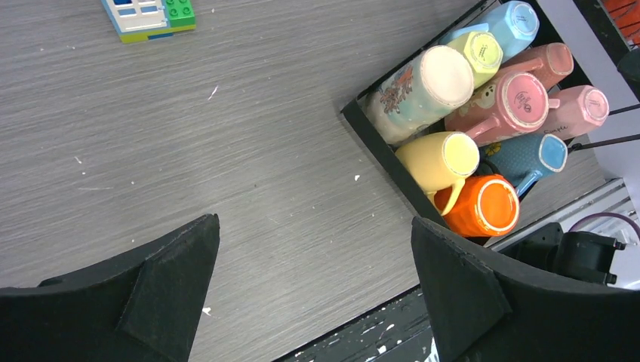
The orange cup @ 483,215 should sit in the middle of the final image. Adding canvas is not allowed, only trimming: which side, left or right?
left
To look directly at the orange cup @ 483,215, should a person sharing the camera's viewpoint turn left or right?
right
